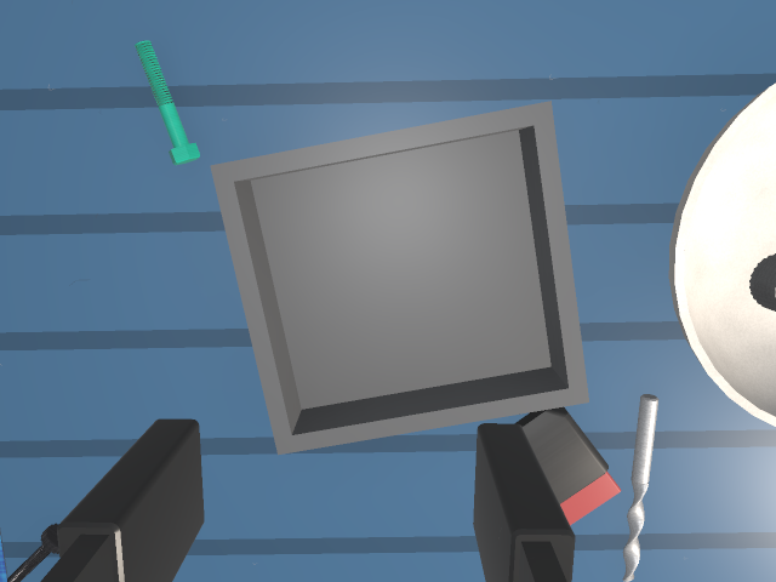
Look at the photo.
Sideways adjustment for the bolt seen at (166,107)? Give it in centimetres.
7.1 cm left
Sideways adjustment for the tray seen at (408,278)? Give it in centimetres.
1.6 cm right
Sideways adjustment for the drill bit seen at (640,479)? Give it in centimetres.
11.1 cm right
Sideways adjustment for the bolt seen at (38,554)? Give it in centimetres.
13.7 cm left
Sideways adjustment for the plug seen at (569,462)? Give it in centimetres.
8.1 cm right
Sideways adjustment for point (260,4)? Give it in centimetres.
3.8 cm left
